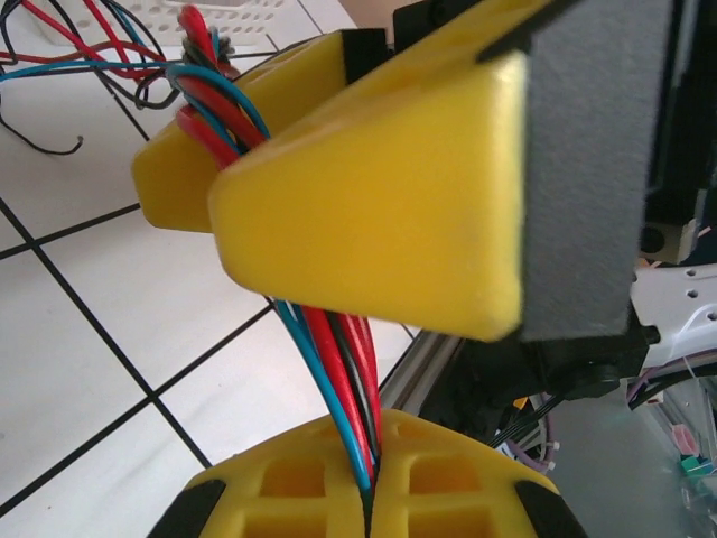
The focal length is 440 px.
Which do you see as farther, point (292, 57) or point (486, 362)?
point (486, 362)

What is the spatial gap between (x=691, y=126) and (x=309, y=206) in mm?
80

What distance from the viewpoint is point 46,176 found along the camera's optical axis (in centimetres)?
24.6

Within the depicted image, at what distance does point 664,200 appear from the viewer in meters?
0.10

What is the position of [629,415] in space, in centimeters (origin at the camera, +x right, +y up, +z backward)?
(38.4, -20.2, -61.7)

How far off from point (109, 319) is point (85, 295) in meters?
0.02

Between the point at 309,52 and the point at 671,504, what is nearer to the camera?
the point at 309,52

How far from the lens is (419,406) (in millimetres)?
351

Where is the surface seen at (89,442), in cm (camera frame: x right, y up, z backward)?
(-12.6, -8.0, -20.6)

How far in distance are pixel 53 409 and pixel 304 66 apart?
0.639 feet

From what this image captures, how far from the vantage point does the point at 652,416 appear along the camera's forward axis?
0.67 metres

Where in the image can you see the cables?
(336, 370)

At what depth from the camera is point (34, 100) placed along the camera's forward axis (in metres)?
0.26

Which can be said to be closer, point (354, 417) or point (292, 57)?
point (354, 417)

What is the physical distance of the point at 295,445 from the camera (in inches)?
2.96

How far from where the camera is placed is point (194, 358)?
256mm

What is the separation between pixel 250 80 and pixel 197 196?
39 millimetres

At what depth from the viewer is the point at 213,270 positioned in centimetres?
28.8
